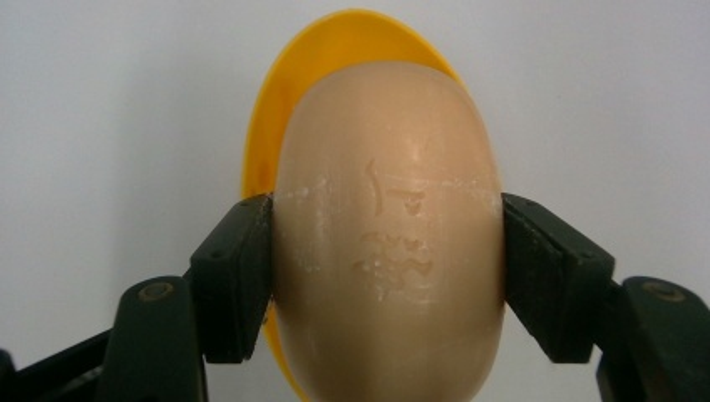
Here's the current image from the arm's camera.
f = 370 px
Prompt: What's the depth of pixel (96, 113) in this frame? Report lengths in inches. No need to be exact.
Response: 6 inches.

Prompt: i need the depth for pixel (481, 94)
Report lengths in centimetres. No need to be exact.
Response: 17 centimetres.

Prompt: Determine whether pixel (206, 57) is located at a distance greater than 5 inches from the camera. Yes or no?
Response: yes

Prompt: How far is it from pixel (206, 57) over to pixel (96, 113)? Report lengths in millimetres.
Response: I'd say 53 millimetres.

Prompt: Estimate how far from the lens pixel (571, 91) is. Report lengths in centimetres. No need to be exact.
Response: I'd say 17 centimetres.

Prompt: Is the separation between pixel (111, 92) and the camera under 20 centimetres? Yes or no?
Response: yes

